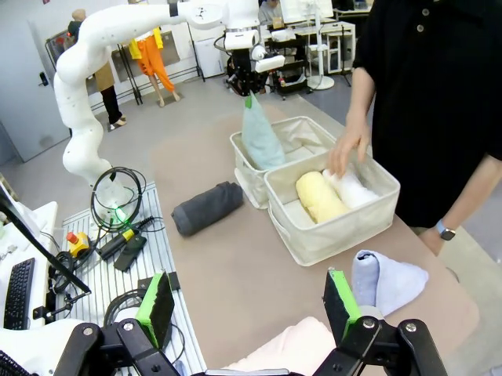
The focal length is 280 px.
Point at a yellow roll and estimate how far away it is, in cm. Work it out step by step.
Position in the image: (321, 203)
Edges: (306, 208), (332, 188)
Apparent span = sqrt((332 - 306)^2 + (208 - 188)^2) = 33 px
Actual span: about 8.7 cm
Distance from the camera = focal length * actual span / apparent span = 280 * 8.7 / 33 = 73.8 cm
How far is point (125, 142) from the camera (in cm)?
309.3
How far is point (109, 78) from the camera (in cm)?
289.8
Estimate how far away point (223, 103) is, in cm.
336.8
